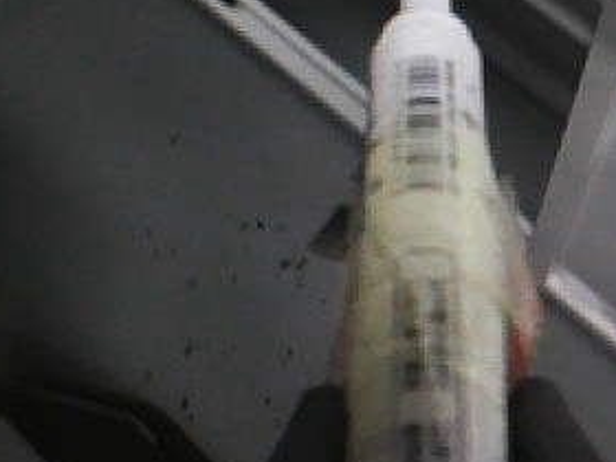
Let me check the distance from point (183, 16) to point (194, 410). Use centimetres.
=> 47 cm
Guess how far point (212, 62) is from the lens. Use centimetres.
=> 128 cm
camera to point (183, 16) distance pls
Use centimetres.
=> 131 cm
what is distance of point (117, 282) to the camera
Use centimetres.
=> 120 cm
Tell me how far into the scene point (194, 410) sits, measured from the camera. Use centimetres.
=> 114 cm
